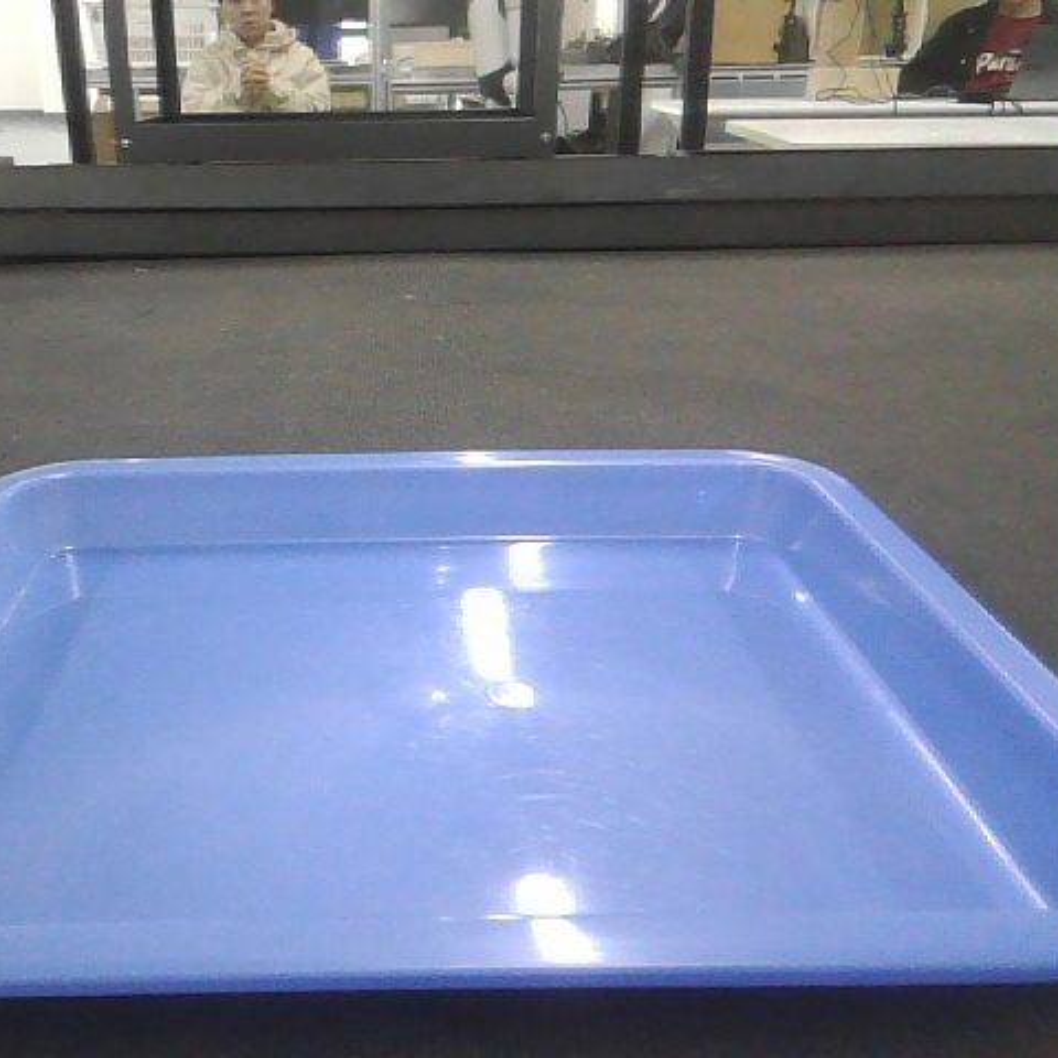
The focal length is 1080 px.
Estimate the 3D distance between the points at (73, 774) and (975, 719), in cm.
24.6
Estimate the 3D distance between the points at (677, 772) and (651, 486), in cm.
15.8
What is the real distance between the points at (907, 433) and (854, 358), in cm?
13.1
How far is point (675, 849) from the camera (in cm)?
27.2
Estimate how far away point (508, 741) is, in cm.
31.0
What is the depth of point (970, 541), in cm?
43.7
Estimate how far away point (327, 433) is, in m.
0.570
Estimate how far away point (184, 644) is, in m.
0.366
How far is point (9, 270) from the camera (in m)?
1.027
